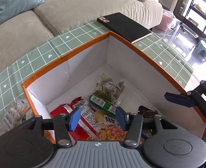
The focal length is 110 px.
Taking depth into account, the orange-rimmed cardboard box located at (70, 53) and the green wrapped roll located at (103, 104) are 12.7 cm apart.
The red packet located at (83, 126) is at a depth of 21.7 cm.
Between the orange cracker bag located at (111, 134) and the green wrapped roll located at (103, 104), the one that lies farther from the camera is the green wrapped roll.
